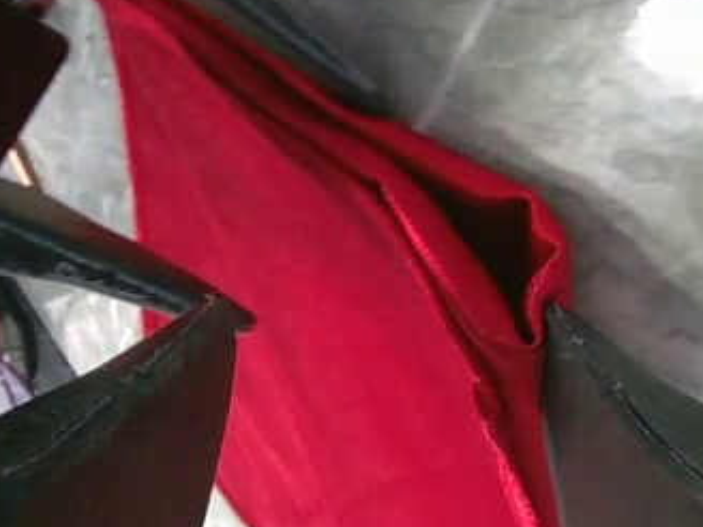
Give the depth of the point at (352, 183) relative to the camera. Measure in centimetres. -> 20.9 centimetres
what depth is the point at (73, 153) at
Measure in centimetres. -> 41.3 centimetres
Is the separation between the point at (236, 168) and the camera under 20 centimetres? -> nope
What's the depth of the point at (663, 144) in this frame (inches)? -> 5.6 inches
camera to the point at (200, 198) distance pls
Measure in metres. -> 0.299 metres
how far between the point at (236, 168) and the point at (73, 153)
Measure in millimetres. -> 176 millimetres
